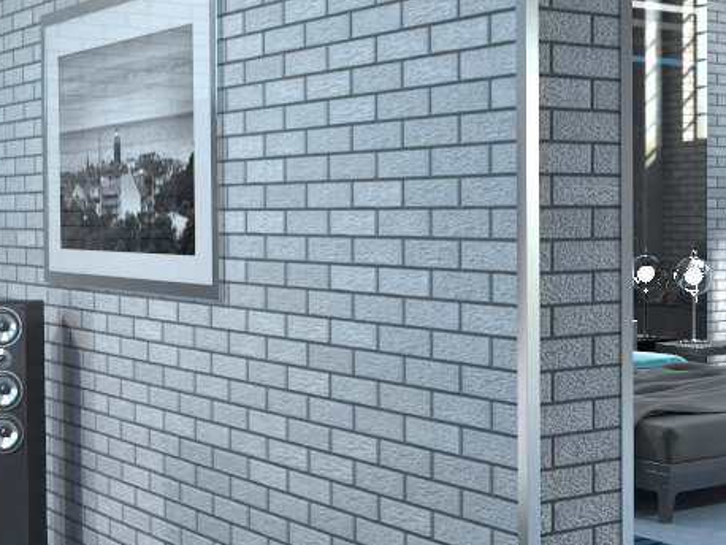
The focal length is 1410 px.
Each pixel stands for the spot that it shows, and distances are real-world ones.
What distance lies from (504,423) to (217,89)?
1.60 meters

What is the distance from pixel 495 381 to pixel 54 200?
2.74 m

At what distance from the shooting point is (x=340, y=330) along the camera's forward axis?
369 centimetres

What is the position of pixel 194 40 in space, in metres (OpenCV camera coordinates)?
(-0.51, -0.71, 4.35)

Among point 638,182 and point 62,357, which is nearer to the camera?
point 62,357

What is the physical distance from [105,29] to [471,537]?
2513 millimetres

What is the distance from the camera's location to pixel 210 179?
14.0 feet

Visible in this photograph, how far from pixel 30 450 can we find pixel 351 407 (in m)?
1.92

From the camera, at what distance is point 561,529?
3.09m

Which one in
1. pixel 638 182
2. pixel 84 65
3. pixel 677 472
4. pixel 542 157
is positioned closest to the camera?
pixel 542 157

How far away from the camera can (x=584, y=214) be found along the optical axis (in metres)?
3.10

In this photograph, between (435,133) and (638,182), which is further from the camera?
(638,182)

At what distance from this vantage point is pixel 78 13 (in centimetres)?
514

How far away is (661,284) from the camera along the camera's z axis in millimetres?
9126

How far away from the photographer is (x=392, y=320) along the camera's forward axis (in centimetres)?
348

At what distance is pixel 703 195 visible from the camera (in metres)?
9.30

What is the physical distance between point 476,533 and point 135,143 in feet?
6.91

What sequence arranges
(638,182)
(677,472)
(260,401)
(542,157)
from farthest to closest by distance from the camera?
1. (638,182)
2. (677,472)
3. (260,401)
4. (542,157)

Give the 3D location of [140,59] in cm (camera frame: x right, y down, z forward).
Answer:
(-72, -70, 469)

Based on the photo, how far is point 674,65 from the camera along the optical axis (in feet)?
29.9

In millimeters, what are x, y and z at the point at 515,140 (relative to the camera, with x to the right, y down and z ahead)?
(332, -288, 3034)

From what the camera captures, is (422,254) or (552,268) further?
(422,254)

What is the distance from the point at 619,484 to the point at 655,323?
20.0 ft
